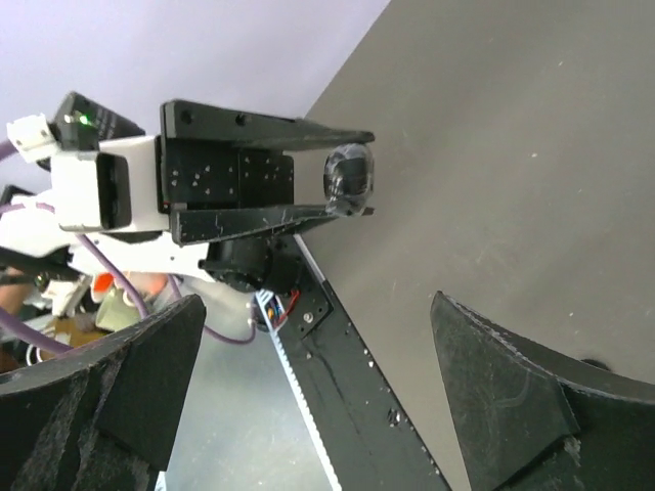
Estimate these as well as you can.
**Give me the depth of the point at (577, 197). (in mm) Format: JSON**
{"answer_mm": 377}

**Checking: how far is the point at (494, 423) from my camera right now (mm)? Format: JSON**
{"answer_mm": 95}

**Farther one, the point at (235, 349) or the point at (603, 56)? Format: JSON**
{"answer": "point at (235, 349)"}

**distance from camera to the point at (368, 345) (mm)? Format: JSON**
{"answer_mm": 492}

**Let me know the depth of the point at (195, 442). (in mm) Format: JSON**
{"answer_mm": 664}

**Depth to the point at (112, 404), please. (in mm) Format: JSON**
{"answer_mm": 83}

